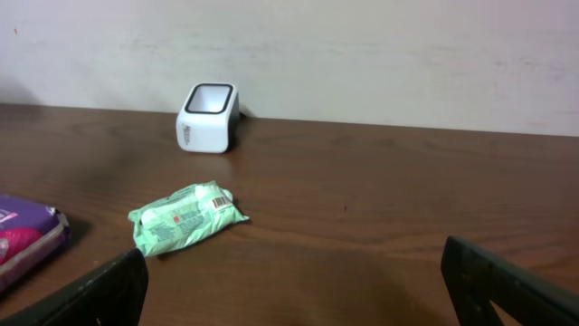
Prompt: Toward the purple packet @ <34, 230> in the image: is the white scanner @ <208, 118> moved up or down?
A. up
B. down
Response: B. down

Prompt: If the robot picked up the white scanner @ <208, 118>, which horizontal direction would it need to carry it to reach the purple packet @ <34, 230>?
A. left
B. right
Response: A. left

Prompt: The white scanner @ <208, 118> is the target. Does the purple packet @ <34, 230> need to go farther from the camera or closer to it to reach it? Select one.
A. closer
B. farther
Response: B. farther

